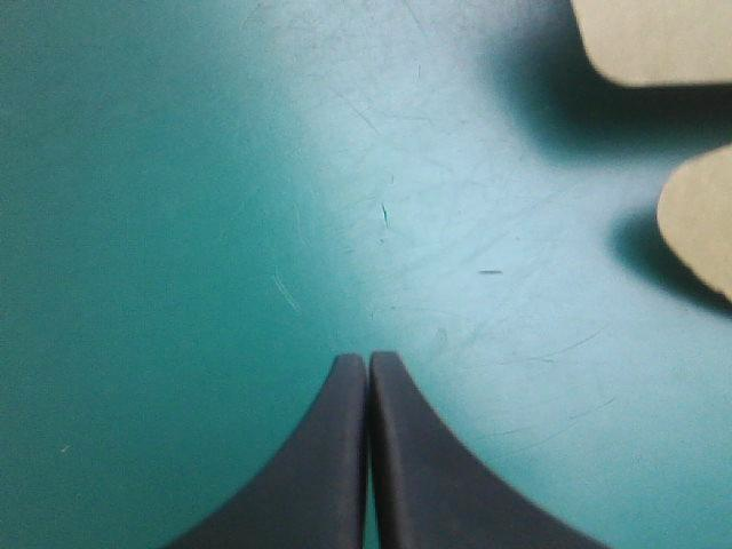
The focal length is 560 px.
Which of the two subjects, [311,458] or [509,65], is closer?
[311,458]

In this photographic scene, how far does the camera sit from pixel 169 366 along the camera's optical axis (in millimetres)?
233

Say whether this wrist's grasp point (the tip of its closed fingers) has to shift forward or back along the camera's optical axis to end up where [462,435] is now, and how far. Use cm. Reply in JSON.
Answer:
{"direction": "forward", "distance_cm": 9.8}

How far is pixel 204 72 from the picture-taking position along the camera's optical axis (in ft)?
0.874

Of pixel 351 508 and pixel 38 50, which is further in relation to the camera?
pixel 38 50

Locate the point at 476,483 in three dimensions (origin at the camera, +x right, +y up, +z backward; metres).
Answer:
(0.014, -0.030, -0.071)

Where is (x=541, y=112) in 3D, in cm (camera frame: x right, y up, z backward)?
(7.8, 5.8, -24.7)

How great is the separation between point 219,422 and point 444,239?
0.386 feet

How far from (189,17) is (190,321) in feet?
0.482

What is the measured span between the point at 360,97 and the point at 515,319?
119mm

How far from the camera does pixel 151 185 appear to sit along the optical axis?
254 millimetres

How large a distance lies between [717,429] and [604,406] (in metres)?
0.040

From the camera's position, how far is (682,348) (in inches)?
8.62

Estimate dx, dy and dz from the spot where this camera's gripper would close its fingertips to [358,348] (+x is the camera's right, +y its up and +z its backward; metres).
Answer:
(-0.003, -0.010, -0.109)

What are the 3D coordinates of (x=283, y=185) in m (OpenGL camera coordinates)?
(-0.035, 0.027, -0.249)

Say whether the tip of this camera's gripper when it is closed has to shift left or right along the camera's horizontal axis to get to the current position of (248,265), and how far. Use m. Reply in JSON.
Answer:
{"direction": "left", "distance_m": 0.050}

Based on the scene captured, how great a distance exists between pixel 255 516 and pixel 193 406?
17.7cm

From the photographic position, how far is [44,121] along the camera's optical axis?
0.267 metres

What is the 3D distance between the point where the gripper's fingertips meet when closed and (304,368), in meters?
0.113

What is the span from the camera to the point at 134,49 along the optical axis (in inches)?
10.74

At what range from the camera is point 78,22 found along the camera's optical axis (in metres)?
0.279

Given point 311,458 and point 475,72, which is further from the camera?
point 475,72

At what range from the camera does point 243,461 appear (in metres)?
0.222

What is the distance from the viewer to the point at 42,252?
9.87 inches

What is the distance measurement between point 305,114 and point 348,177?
1.44 inches
